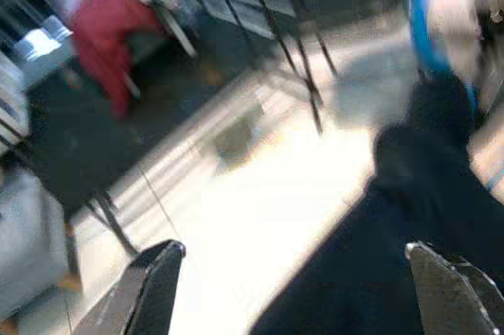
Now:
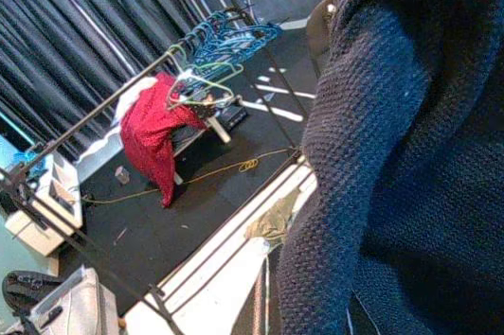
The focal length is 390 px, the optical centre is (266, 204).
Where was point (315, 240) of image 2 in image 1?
moved
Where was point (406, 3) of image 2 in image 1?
moved
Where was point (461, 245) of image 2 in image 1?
moved
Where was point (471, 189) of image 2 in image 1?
moved
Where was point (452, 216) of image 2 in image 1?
moved
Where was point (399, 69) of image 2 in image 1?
out of view
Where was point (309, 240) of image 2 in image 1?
moved
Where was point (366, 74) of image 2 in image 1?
out of view
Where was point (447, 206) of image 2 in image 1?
moved
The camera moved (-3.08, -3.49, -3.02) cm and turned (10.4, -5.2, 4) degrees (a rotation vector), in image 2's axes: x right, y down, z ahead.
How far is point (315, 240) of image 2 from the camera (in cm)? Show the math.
Match in image 1: it moved, so can't triangulate
Depth by eye ≈ 6.5 cm
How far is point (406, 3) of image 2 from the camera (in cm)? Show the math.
Match in image 1: it moved, so can't triangulate
Depth by eye ≈ 6.7 cm
